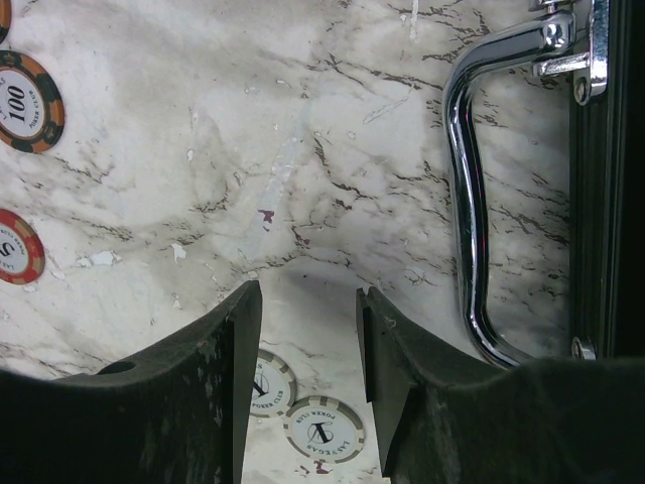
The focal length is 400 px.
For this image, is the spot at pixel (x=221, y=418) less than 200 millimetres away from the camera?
Yes.

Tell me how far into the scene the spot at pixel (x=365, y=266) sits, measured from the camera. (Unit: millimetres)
157 millimetres.

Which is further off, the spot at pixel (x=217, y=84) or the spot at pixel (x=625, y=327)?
The spot at pixel (x=217, y=84).

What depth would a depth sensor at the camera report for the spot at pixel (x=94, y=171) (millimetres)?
168 millimetres.

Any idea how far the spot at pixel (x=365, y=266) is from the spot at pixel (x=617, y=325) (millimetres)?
83 millimetres.

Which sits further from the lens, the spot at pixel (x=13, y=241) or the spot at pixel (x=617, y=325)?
The spot at pixel (x=13, y=241).

